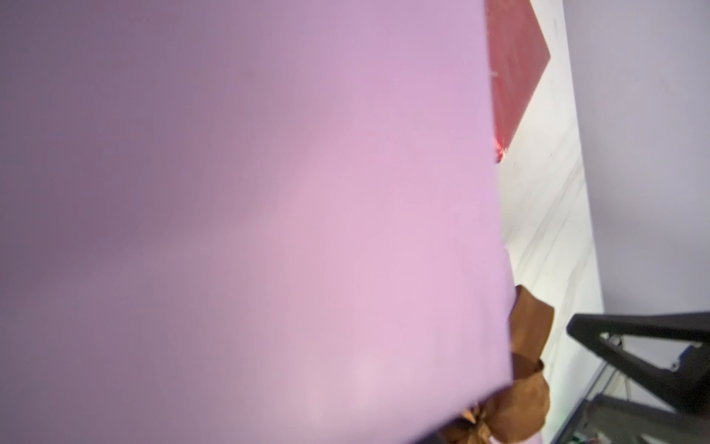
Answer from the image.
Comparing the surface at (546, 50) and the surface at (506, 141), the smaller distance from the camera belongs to the surface at (506, 141).
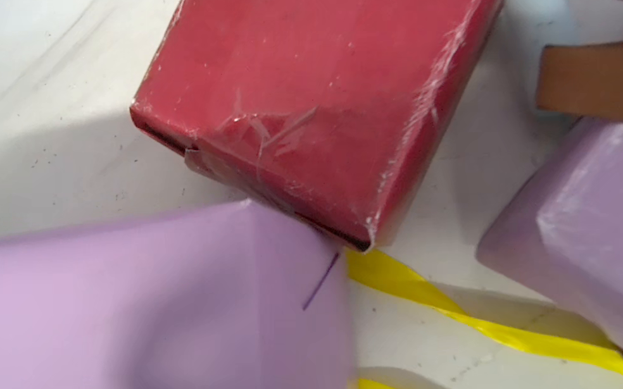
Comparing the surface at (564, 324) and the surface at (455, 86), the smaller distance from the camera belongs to the surface at (455, 86).
